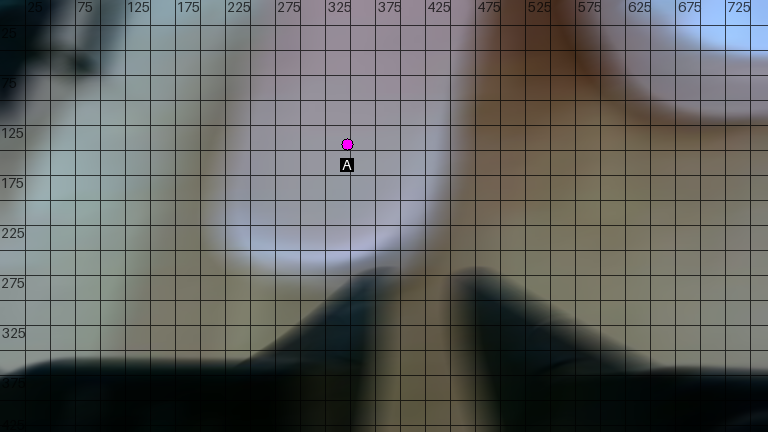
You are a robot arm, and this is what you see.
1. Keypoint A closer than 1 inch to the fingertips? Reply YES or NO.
NO
